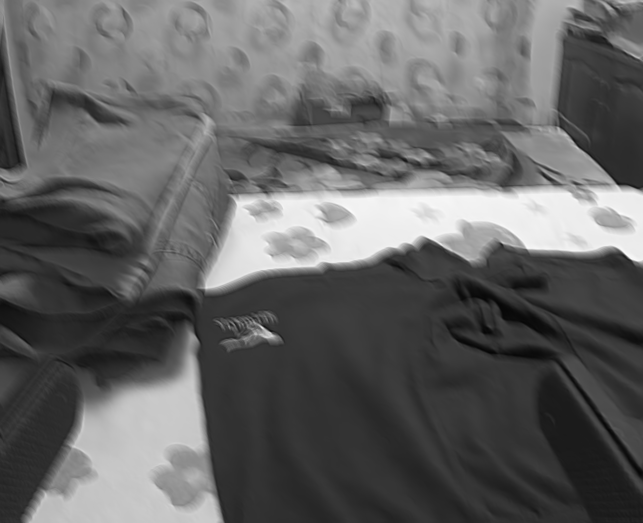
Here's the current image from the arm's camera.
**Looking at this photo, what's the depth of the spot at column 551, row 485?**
258 millimeters

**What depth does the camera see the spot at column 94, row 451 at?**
279 millimeters

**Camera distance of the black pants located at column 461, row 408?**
313 millimeters

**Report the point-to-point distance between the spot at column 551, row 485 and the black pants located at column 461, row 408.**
75 millimeters

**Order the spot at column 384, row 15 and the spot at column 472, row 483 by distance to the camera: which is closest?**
the spot at column 472, row 483

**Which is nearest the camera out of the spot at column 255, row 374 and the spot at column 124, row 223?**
the spot at column 124, row 223

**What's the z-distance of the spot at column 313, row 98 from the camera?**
1977 millimeters

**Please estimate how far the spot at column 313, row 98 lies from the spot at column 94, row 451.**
1848 millimeters

